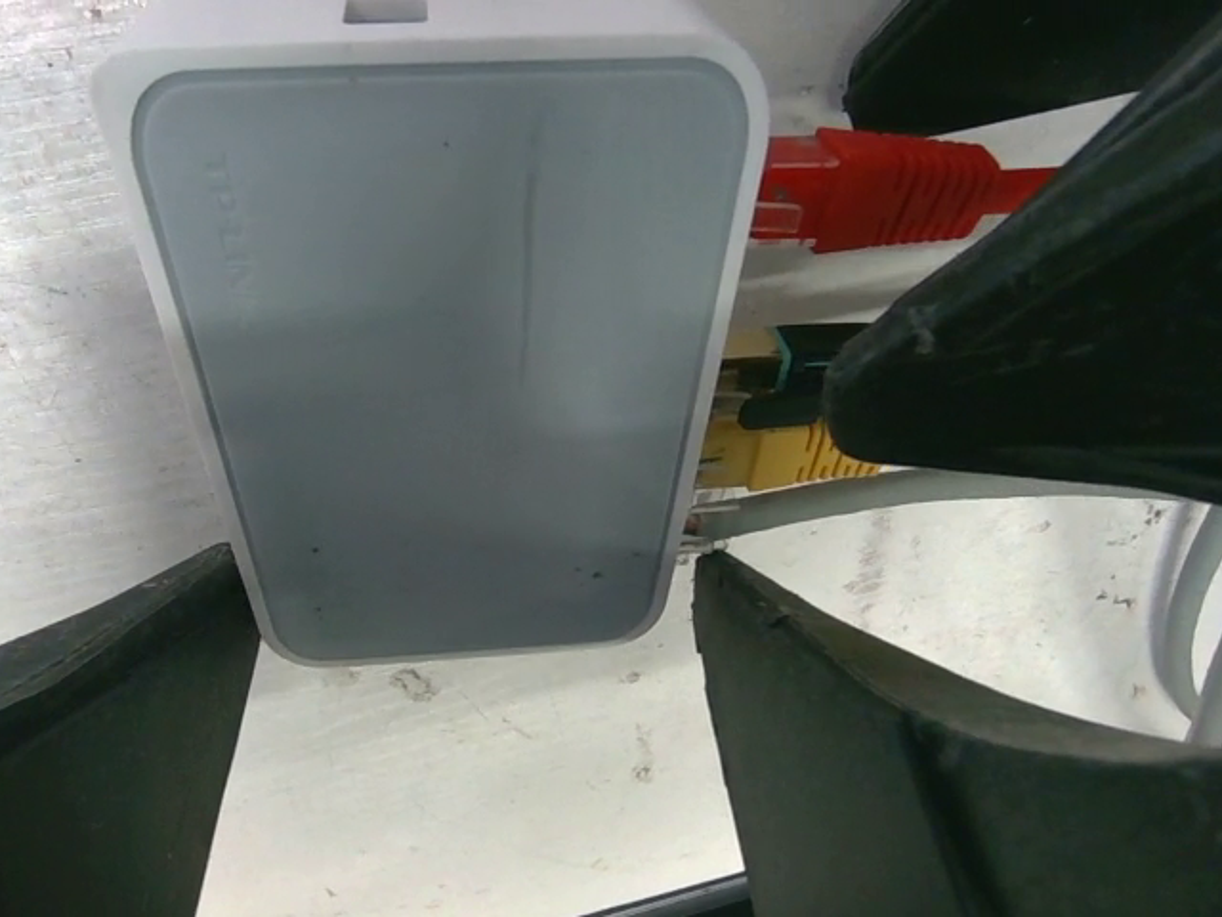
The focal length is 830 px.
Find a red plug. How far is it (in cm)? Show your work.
Pixel: (860, 190)
Opposite edges: (897, 243), (908, 139)
Apparent span = √((908 − 897)² + (243 − 139)²) = 105 px
True span ≈ 1.3 cm
Distance from the camera = focal length × true span ÷ apparent span = 830 × 1.3 ÷ 105 = 10.3 cm
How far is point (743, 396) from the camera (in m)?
0.118
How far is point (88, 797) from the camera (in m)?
0.088
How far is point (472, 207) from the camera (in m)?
0.088
